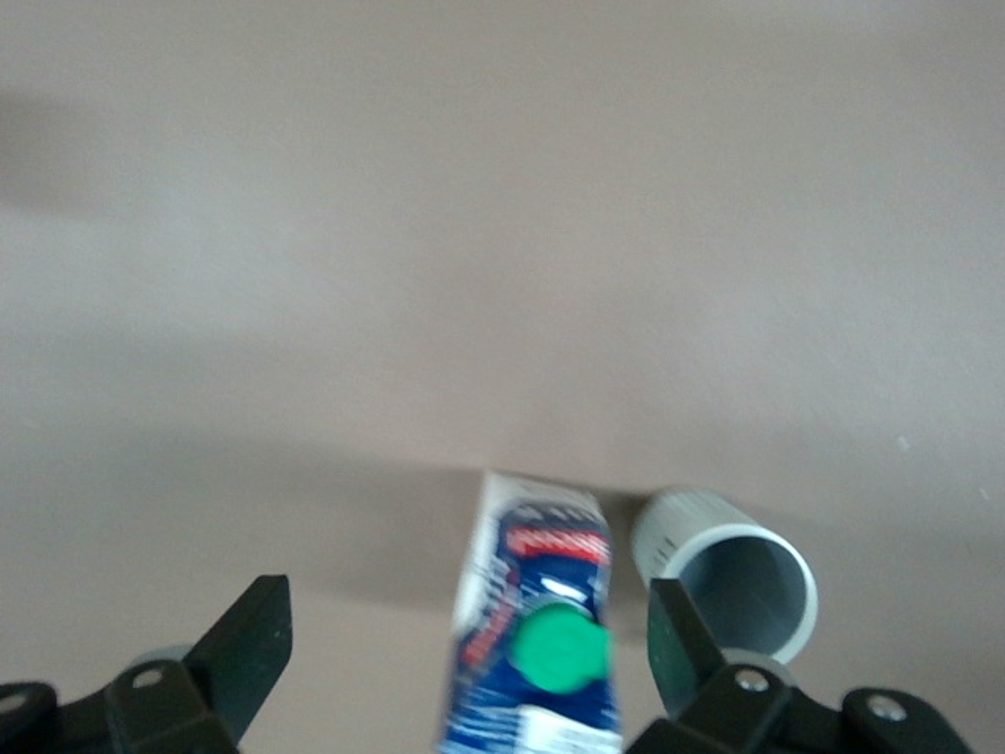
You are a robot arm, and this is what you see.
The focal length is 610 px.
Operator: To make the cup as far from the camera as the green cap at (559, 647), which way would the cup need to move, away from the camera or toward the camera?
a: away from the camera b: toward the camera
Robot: b
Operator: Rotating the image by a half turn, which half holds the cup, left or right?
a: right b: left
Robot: b
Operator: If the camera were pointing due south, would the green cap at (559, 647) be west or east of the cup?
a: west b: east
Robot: b
